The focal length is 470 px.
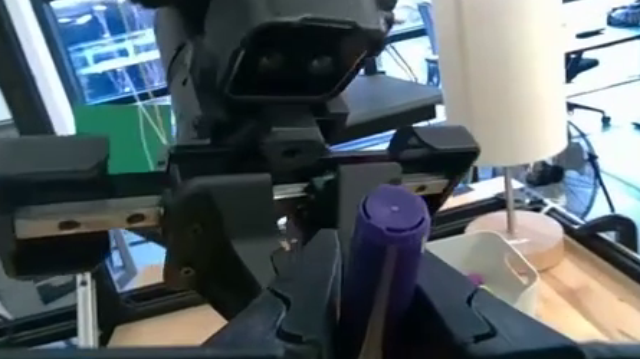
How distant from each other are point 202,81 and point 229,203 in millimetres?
54

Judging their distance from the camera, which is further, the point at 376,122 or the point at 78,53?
the point at 78,53

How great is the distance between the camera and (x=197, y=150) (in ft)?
0.526

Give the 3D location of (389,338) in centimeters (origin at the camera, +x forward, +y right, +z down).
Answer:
(8.4, 1.2, 2.8)

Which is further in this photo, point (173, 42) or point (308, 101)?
point (173, 42)

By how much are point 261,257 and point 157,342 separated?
621 mm

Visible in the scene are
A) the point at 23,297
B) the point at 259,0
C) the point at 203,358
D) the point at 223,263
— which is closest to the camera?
the point at 203,358

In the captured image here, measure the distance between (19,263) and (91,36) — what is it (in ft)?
12.827

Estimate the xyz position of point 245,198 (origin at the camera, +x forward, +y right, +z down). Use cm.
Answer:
(14.7, -2.4, 0.6)

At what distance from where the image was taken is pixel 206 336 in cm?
67.2

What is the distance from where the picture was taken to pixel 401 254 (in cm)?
7.3

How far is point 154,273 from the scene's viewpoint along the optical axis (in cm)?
87.6

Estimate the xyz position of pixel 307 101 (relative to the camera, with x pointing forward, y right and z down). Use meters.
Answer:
(0.176, -0.005, -0.030)

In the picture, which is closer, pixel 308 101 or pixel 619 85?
pixel 308 101

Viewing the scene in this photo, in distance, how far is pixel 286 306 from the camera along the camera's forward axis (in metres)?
0.068

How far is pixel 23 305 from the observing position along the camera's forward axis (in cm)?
138.4

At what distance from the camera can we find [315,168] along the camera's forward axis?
180mm

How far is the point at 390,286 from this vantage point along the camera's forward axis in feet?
0.251

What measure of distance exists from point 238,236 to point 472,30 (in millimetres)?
496

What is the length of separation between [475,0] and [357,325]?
0.539 meters

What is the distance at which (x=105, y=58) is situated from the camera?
140.80 inches

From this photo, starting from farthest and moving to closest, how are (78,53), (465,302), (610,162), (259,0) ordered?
(78,53), (610,162), (259,0), (465,302)

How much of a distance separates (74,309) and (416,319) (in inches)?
32.96
